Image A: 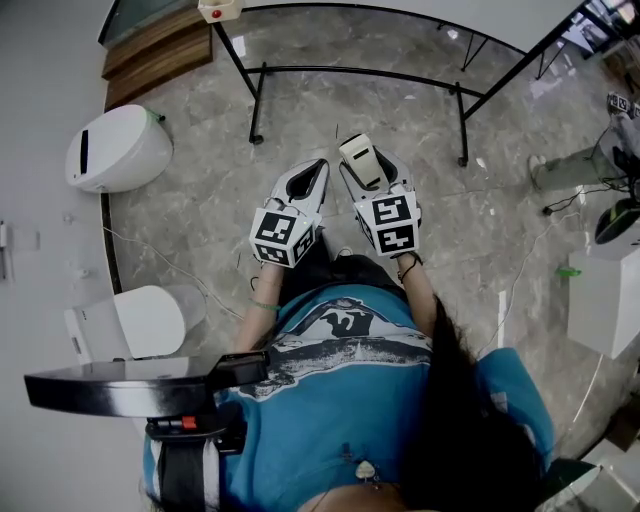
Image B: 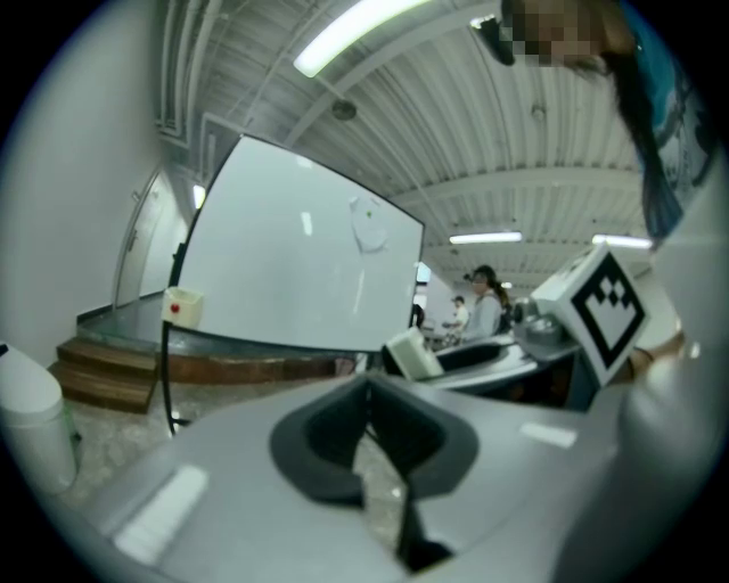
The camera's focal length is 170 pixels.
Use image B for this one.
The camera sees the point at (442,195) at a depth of 210 centimetres.
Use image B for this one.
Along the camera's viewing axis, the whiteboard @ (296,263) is 72 centimetres out.
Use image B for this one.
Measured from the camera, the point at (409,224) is 108 centimetres away.
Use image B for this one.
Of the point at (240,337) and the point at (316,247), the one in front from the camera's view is the point at (240,337).
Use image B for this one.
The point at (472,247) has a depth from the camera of 348 centimetres.
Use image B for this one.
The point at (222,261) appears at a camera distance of 56 centimetres.
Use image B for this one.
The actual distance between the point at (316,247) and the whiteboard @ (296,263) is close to 12 centimetres.
